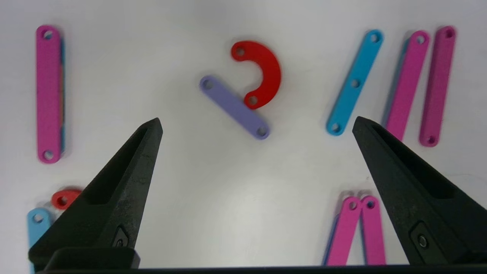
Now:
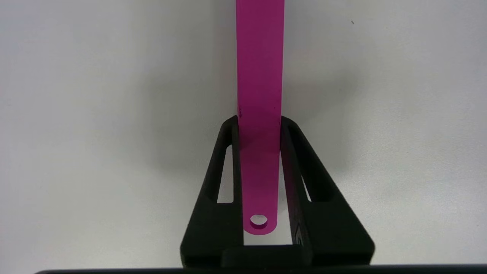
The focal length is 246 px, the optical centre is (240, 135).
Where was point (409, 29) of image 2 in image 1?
[118, 55]
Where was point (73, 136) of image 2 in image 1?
out of view
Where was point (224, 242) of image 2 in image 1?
on the gripper
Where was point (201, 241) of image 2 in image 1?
on the gripper
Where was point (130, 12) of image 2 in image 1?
out of view
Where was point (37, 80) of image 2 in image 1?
out of view
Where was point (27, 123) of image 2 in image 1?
out of view
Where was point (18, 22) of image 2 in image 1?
out of view
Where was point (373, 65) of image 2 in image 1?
[105, 72]
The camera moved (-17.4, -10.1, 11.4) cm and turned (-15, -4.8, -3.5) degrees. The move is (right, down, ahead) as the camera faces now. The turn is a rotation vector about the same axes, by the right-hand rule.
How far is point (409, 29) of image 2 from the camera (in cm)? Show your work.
Same point in image 1: (118, 55)
Lens distortion: small
Corrected for the turn = (118, 55) rotated by (15, 4.8, 3.5) degrees = (136, -28)
Shift in x = 136 - 409 = -273 px
Pixels from centre = 136 - 240 = -104 px
Depth = (focal length * move right - pixels from centre * move ahead) / shift = (246 * (-17.4) - (-104) * 11.4) / (-273) = (-4280.4 - (-1185.6)) / (-273) = -3094.8 / (-273) = 11.3 cm
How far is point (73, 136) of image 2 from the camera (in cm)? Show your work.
Same point in image 1: out of view, so can't triangulate
Estimated depth ≈ 13.6 cm
